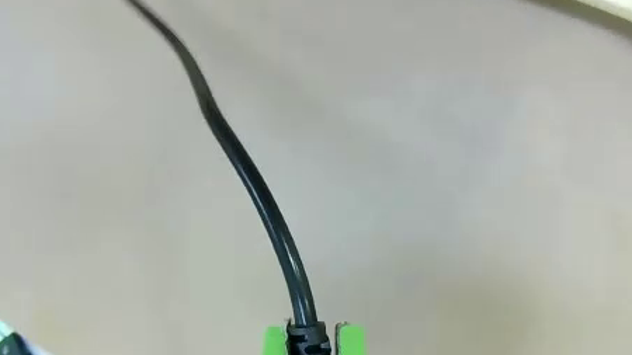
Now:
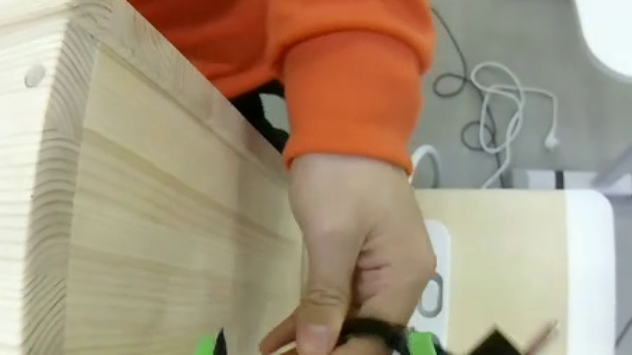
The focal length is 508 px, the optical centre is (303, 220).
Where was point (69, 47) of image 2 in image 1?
out of view
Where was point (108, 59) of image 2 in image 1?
out of view
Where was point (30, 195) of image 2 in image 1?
out of view
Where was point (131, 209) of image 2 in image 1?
out of view
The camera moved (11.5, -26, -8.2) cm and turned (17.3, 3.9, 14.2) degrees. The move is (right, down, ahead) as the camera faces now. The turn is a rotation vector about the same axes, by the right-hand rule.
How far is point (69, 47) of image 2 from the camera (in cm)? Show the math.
In image 1: out of view, so can't triangulate
Estimated depth: about 13.3 cm
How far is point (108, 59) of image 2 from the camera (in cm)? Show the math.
In image 1: out of view, so can't triangulate
Estimated depth: about 15.0 cm
